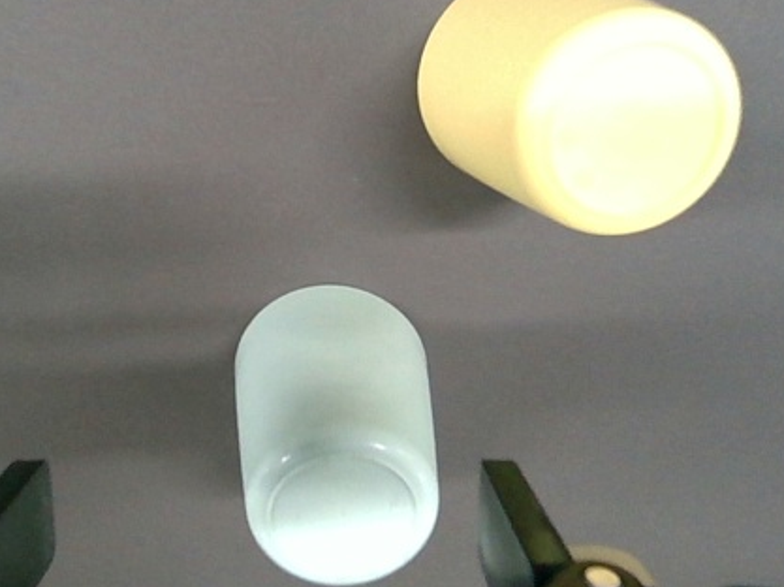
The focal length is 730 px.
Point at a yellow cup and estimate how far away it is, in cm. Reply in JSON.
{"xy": [576, 95], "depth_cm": 17.4}
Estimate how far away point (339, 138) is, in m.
0.258
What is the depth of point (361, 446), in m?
0.195
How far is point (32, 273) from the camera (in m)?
0.270
